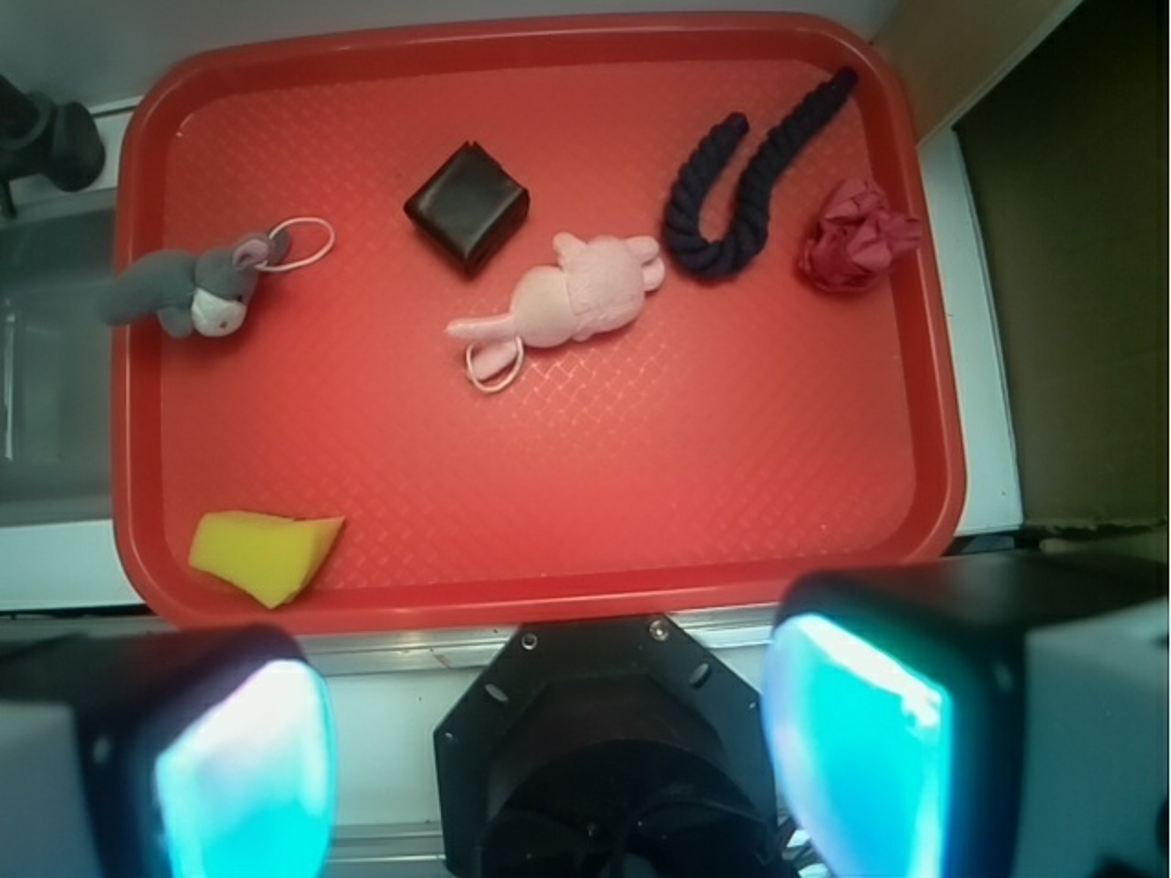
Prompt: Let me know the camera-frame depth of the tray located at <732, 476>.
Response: Roughly 29.7cm from the viewpoint.

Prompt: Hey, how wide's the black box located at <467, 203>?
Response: 4.5cm

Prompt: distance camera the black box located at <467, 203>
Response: That's 28.2cm.

